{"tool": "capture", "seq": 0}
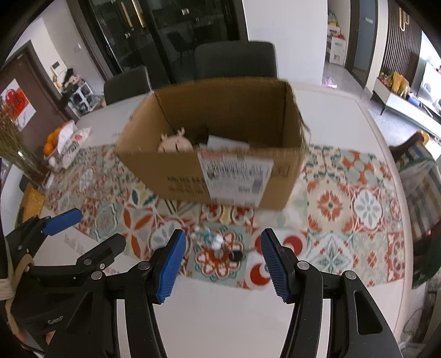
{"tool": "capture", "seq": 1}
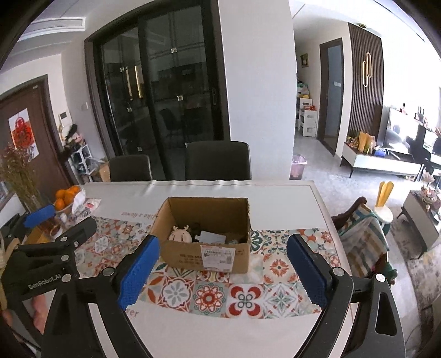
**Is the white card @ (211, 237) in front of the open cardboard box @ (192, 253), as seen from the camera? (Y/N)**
N

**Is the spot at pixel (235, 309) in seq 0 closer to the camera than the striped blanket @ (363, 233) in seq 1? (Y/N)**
Y

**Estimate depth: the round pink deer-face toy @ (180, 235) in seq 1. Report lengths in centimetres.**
approximately 45.8cm

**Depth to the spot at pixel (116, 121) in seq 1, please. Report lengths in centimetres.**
approximately 166.7cm

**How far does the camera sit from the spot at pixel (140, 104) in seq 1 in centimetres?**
approximately 152.4cm

